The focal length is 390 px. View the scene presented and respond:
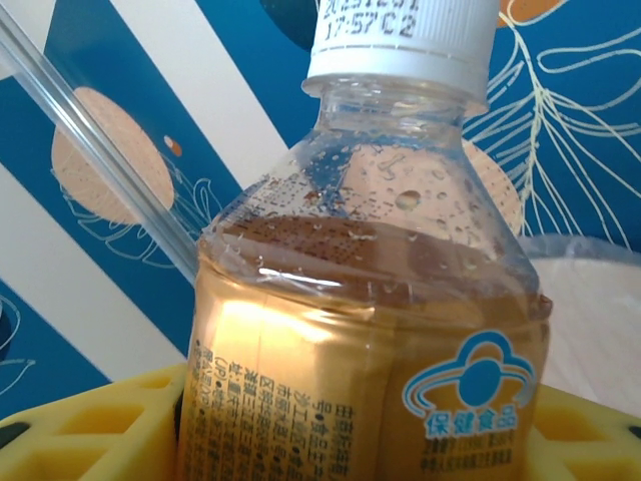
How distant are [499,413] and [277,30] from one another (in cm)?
34.6

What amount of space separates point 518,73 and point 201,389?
26.5cm

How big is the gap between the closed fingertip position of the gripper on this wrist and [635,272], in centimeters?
24.8

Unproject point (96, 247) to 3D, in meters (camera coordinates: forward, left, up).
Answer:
(0.648, 0.368, -0.011)

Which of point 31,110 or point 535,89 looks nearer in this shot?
point 535,89

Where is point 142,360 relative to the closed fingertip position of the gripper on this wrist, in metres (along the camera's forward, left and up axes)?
(0.585, 0.307, -0.174)

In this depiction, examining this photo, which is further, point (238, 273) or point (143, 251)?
point (143, 251)

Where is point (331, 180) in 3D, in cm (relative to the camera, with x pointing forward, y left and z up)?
(7.1, -0.2, 1.1)

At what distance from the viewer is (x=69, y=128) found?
620 millimetres

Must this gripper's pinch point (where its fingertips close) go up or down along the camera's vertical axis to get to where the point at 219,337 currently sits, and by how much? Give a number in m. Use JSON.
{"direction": "up", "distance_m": 0.019}

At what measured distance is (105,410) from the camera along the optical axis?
2.82 inches

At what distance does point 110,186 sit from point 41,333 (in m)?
0.252

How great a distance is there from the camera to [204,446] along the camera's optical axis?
6.2cm

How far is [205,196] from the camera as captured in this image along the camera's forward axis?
0.587 meters

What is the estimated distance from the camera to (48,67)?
0.590m

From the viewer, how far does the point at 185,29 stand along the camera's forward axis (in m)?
0.389

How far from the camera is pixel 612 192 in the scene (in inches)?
10.09

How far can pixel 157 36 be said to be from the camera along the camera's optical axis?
0.418 m

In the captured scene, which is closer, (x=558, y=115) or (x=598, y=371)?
(x=558, y=115)

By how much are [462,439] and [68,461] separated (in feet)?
0.190

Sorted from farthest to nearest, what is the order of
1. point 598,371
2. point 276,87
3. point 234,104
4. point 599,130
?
point 234,104 → point 276,87 → point 598,371 → point 599,130

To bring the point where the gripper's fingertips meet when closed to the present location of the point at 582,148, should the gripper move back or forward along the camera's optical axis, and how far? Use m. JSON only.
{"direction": "forward", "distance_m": 0.156}

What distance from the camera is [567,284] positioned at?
0.908 ft

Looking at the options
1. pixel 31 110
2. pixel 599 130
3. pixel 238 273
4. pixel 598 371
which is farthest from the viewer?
pixel 31 110

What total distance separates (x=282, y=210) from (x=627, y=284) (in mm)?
271

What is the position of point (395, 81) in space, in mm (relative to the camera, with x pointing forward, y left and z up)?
(74, -15, 30)

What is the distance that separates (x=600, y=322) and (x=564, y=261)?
49 millimetres
